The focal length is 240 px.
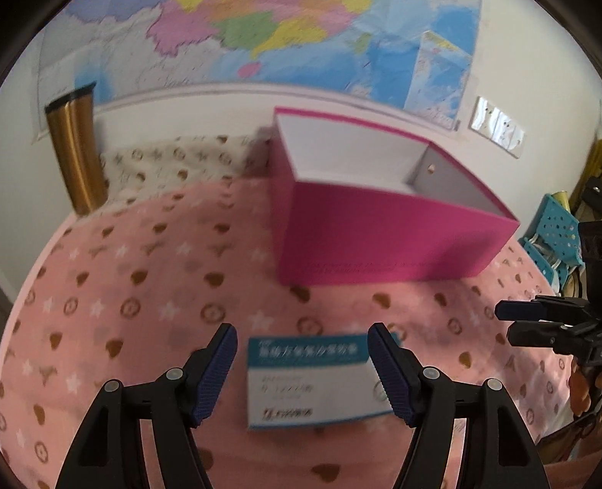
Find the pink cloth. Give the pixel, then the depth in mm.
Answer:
(148, 287), 182 mm

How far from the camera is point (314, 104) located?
1.127ft

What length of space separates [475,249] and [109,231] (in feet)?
1.47

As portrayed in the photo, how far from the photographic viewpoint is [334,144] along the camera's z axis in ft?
1.18

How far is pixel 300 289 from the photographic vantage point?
212 mm

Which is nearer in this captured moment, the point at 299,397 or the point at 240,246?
the point at 299,397

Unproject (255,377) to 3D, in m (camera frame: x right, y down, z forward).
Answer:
(-0.029, 0.083, 0.129)

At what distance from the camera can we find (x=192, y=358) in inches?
3.12

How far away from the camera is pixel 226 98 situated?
1.032 feet

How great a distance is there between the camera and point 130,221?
0.809 feet

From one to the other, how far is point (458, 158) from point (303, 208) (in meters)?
0.48

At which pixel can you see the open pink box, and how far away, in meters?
(378,241), 0.188 meters

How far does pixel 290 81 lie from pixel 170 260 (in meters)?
0.32

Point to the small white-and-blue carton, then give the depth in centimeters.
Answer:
[317,383], 13.1 centimeters

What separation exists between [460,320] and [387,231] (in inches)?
5.66

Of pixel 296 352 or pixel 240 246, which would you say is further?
pixel 240 246

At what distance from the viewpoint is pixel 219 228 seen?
0.26 m

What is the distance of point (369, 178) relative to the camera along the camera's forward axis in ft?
1.35

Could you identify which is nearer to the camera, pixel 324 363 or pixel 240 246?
pixel 324 363

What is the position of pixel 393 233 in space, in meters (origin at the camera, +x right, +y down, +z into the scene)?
(0.076, -0.010, 0.182)
